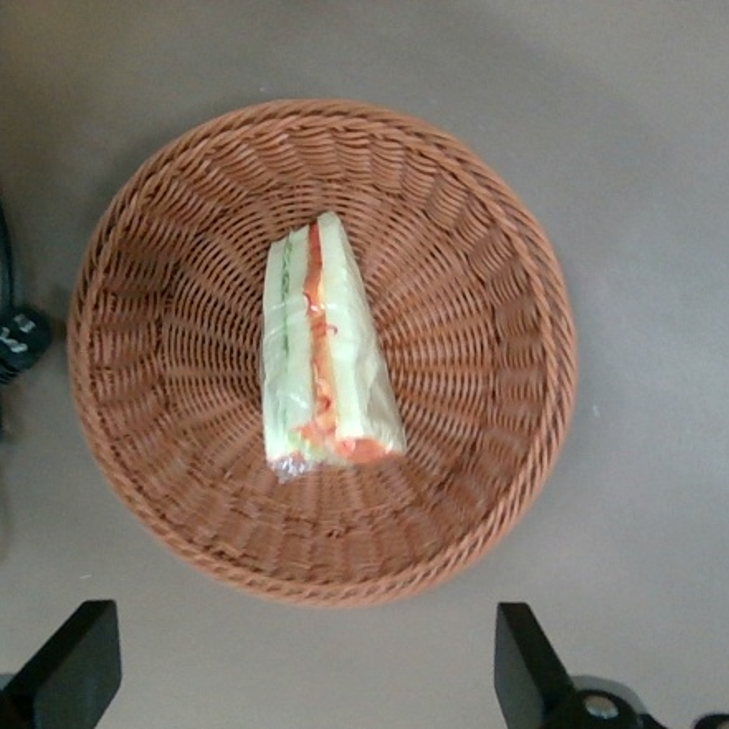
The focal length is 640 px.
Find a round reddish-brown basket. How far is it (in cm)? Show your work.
Location: (159, 248)
Opposite edges: (70, 352), (574, 352)
Size in the image = 574 − 70 = 504 px
True size ≈ 28.9 cm
Distance from the camera = focal length × true size ÷ size in the image = 640 × 28.9 ÷ 504 = 36.7 cm
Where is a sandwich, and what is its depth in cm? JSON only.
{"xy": [326, 354], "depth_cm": 31.5}
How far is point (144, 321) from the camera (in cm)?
40.6
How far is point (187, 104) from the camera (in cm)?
39.0
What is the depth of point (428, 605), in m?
0.450
